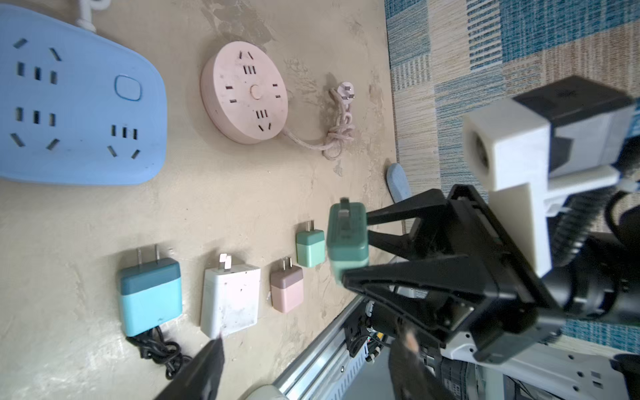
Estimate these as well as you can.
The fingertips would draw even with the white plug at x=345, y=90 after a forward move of 38.0 centimeters.
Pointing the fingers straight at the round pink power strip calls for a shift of 7.0 centimeters to the left and 7.3 centimeters up.
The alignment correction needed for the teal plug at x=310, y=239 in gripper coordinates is 0.1 centimeters to the right and 11.1 centimeters down.
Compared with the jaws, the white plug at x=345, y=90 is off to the right.
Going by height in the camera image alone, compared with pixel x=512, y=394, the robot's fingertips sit higher.
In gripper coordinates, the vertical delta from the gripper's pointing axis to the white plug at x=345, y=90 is 6.2 centimeters up.
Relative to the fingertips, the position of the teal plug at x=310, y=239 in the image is higher.
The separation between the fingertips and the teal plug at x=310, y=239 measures 22.6 centimeters.
